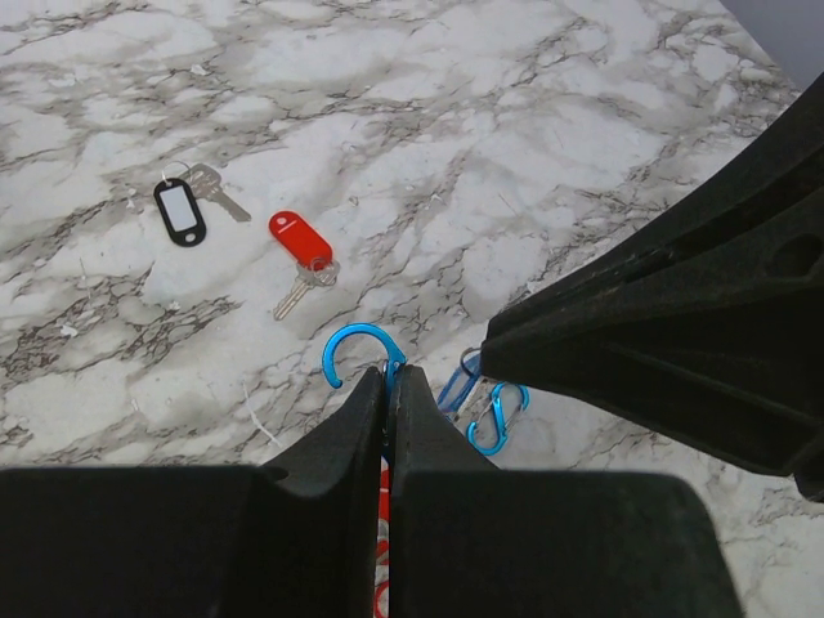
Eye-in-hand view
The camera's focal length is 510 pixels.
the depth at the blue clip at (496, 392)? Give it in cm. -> approx. 30.5 cm
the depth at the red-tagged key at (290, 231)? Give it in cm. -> approx. 32.2 cm
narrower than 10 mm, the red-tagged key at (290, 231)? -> no
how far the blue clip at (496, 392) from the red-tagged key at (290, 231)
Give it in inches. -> approx. 6.4 in
